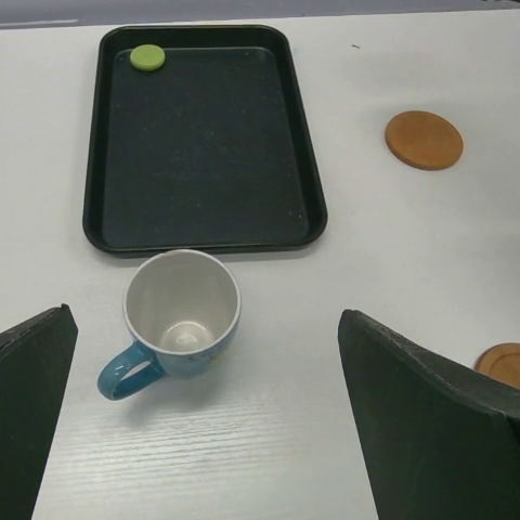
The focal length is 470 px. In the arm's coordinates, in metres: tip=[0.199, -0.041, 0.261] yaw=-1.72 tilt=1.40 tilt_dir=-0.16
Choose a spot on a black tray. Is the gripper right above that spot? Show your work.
Black tray: at (202, 176)
Going straight down, the gripper lands at: (210, 446)
Error right in the picture ≈ -0.014 m
Error up in the picture ≈ 0.278 m
Picture right, in the arm's axes = (cos(yaw), sin(yaw)) = (cos(-1.72), sin(-1.72)) = (-0.149, -0.989)
Picture up, in the arm's axes = (-sin(yaw), cos(yaw)) = (0.989, -0.149)
Move = error right × picture right + error up × picture up = -0.014 × (-0.149, -0.989) + 0.278 × (0.989, -0.149) = (0.277, -0.028) m
New position = tip + move = (0.199, -0.041) + (0.277, -0.028) = (0.476, -0.069) m
Distance to move = √(0.277² + (-0.028)²) = 0.278 m
Lined up (within 0.02 m)? 0.278 ≥ 0.02, so no
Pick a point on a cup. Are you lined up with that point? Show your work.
Cup: at (183, 298)
Going straight down, the gripper lands at: (210, 446)
Error right in the picture ≈ -0.024 m
Error up in the picture ≈ 0.109 m
Picture right, in the arm's axes = (cos(yaw), sin(yaw)) = (cos(-1.72), sin(-1.72)) = (-0.149, -0.989)
Picture up, in the arm's axes = (-sin(yaw), cos(yaw)) = (0.989, -0.149)
Move = error right × picture right + error up × picture up = -0.024 × (-0.149, -0.989) + 0.109 × (0.989, -0.149) = (0.111, 0.007) m
New position = tip + move = (0.199, -0.041) + (0.111, 0.007) = (0.310, -0.034) m
Distance to move = √(0.111² + 0.007²) = 0.111 m
Lined up (within 0.02 m)? 0.111 ≥ 0.02, so no
